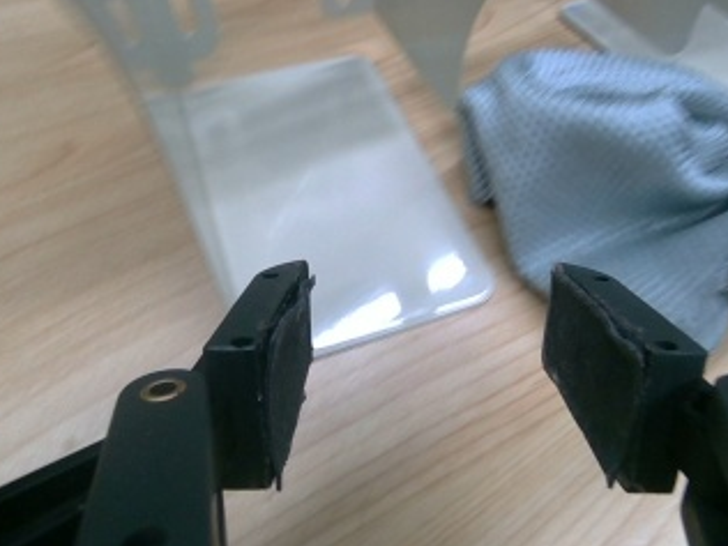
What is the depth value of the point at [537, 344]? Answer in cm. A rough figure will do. 16 centimeters
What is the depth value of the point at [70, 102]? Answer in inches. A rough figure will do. 8 inches
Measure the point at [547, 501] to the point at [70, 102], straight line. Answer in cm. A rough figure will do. 23 centimeters
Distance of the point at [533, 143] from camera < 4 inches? No
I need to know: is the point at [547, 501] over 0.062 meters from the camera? Yes
